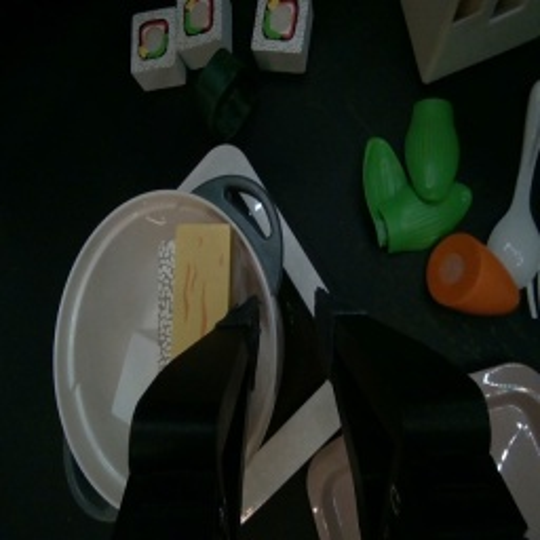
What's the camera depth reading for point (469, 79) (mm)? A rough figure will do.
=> 217 mm.
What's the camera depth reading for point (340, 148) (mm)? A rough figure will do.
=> 229 mm.
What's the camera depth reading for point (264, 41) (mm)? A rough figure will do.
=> 229 mm.
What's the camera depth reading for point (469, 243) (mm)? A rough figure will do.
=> 187 mm.
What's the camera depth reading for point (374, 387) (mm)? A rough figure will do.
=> 84 mm.
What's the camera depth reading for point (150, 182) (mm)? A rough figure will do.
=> 260 mm.
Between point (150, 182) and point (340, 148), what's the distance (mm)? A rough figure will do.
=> 147 mm.
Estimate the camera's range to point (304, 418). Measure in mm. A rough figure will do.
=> 186 mm.
